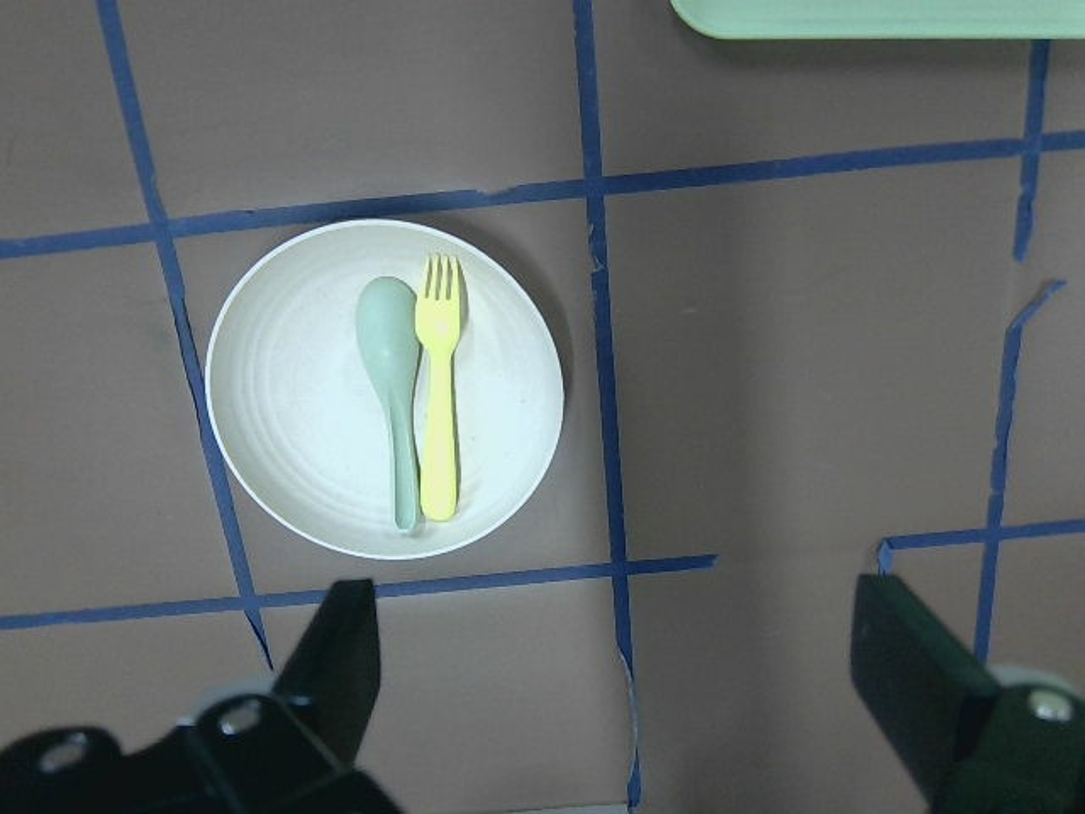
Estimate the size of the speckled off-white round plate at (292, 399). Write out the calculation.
Physical size ≈ 19.7 cm
Edges: (207, 390), (561, 390)
Size in the image = 561 - 207 = 354 px
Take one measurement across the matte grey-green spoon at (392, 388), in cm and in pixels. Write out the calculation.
Physical size ≈ 15.1 cm
Edges: (381, 277), (407, 532)
Size in the image = √((407 - 381)² + (532 - 277)²) = 256 px
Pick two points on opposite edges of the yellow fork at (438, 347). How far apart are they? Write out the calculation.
Physical size ≈ 15.5 cm
Edges: (438, 255), (438, 519)
Size in the image = 519 - 255 = 264 px
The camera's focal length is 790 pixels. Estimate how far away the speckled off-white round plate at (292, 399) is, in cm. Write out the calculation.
Depth = focal length · physical size / size in the image = 790 · 19.7 / 354 = 44.0 cm
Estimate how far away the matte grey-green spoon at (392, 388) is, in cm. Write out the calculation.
Depth = focal length · physical size / size in the image = 790 · 15.1 / 256 = 46.6 cm
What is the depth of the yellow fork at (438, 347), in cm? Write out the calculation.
Depth = focal length · physical size / size in the image = 790 · 15.5 / 264 = 46.4 cm
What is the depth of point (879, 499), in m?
0.493
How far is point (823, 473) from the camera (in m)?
0.487
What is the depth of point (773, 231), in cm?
44.0
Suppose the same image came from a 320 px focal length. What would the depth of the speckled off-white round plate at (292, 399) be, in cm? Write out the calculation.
Depth = focal length · physical size / size in the image = 320 · 19.7 / 354 = 17.8 cm
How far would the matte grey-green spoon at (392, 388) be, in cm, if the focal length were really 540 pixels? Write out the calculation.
Depth = focal length · physical size / size in the image = 540 · 15.1 / 256 = 31.9 cm
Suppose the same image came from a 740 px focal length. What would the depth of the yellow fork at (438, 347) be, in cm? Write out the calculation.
Depth = focal length · physical size / size in the image = 740 · 15.5 / 264 = 43.4 cm
